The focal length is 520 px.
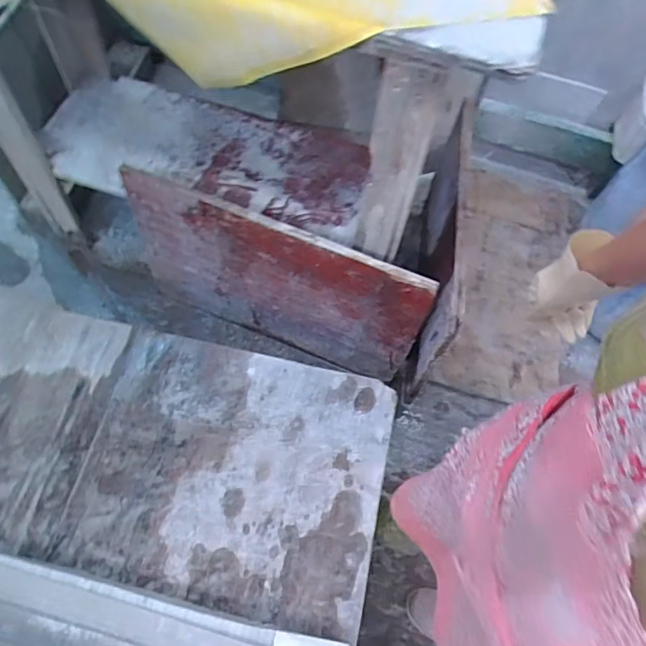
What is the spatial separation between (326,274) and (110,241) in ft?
2.352

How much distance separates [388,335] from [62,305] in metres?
0.794

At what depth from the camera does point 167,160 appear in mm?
1064

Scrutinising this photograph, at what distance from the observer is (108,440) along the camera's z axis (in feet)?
2.942

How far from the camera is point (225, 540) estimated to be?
839 millimetres

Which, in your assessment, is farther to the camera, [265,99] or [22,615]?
[265,99]

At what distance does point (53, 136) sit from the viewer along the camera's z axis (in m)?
1.057

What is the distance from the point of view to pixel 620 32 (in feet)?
3.923

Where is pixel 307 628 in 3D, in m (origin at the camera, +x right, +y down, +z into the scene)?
(-0.024, 0.466, 0.787)

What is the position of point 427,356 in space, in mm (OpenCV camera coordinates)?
(201, 64, 995)

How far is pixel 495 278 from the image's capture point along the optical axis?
4.547 ft

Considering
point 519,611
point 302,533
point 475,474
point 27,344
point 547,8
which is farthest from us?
point 27,344

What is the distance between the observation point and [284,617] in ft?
2.593

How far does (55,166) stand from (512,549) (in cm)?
107.4

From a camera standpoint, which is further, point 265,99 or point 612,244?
point 265,99

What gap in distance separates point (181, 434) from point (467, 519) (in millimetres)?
577

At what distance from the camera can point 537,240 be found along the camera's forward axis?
1.427 metres

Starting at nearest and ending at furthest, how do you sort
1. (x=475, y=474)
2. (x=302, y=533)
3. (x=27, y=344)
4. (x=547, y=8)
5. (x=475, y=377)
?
(x=475, y=474), (x=547, y=8), (x=302, y=533), (x=27, y=344), (x=475, y=377)

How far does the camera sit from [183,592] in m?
0.799

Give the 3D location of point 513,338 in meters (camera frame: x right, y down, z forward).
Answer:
(0.478, 0.040, 1.293)

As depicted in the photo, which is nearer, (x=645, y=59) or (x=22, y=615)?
(x=22, y=615)

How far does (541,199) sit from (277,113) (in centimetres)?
80.8

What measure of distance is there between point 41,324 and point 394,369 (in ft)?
2.374
